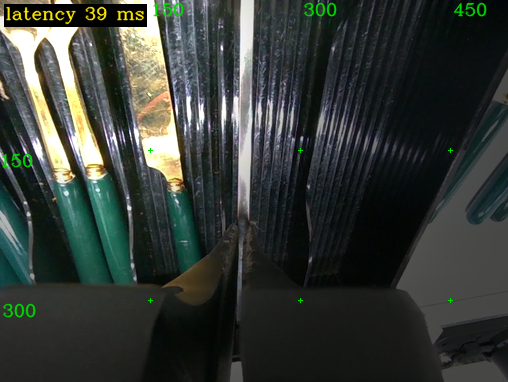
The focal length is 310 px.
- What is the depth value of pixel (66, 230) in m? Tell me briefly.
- Somewhere near 0.15m.
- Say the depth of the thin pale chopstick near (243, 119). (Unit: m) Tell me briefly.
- That's 0.14m.
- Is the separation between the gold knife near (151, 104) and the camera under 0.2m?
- yes
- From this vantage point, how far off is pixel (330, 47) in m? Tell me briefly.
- The depth is 0.13m.
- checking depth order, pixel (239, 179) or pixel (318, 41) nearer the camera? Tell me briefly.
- Pixel (318, 41).
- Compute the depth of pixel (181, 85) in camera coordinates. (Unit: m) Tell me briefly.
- The camera is 0.13m from pixel (181, 85).
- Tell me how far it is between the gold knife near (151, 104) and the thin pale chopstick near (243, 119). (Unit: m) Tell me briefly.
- Roughly 0.04m in a straight line.
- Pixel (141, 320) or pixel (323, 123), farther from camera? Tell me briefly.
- pixel (323, 123)
